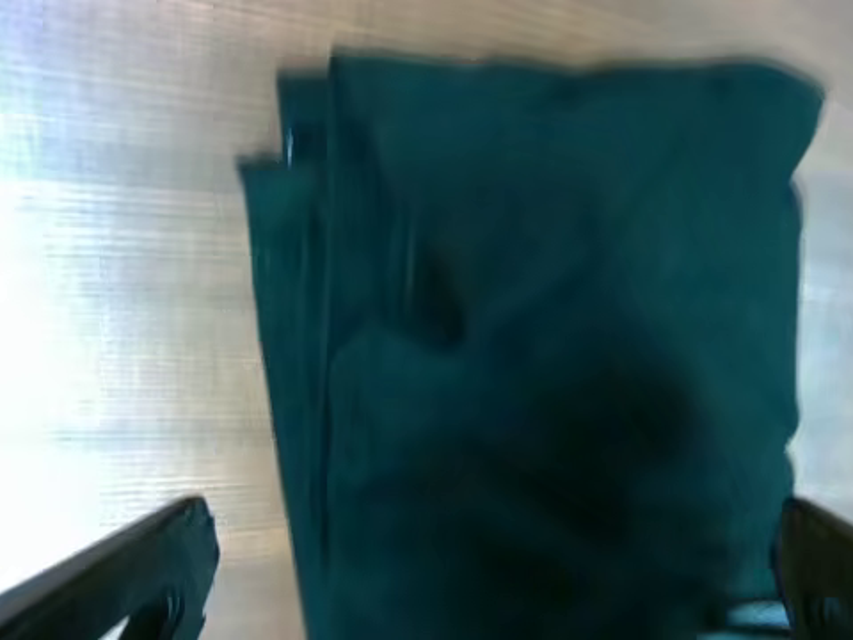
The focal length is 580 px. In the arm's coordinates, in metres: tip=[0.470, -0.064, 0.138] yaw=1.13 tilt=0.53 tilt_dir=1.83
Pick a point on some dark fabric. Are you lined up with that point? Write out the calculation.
Dark fabric: at (526, 221)
Where the gripper would land: (344, 361)
Error right in the picture ≈ 0.080 m
Error up in the picture ≈ 0.058 m
Picture right, in the arm's axes = (cos(yaw), sin(yaw)) = (cos(1.13), sin(1.13)) = (0.427, 0.904)
Picture up, in the arm's axes = (-sin(yaw), cos(yaw)) = (-0.904, 0.427)
Move = error right · picture right + error up · picture up = 0.080 · (0.427, 0.904) + 0.058 · (-0.904, 0.427) = (-0.018, 0.097) m
Target = tip + move = (0.470, -0.064) + (-0.018, 0.097) = (0.452, 0.033) m
Distance to move = √((-0.018)² + 0.097²) = 0.099 m
Lined up (within 0.02 m)? 0.099 ≥ 0.02, so no
